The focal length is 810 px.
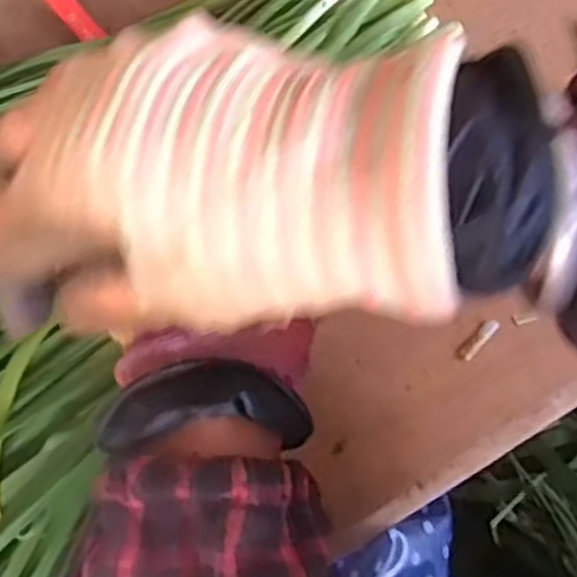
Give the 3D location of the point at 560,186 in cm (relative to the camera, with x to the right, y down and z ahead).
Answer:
(6.3, -2.4, 18.5)

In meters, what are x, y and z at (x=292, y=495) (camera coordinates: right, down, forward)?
(0.001, 0.059, 0.257)

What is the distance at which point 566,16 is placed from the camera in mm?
389

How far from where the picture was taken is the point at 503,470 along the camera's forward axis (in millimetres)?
469

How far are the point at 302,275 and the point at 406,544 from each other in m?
0.23

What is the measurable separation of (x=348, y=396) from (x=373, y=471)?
33 millimetres

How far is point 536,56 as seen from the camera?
390mm

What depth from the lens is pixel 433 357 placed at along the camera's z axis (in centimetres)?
36.6

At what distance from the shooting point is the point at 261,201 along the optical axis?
7.34 inches

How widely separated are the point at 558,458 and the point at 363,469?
141 mm

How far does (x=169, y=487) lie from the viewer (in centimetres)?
24.7

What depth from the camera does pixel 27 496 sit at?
324mm

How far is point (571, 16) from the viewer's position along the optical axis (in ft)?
1.27

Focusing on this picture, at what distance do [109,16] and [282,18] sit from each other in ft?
0.40

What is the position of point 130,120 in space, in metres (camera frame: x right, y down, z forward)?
(-0.038, -0.041, 0.190)

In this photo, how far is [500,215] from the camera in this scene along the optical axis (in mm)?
182

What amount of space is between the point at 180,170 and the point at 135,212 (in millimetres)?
15
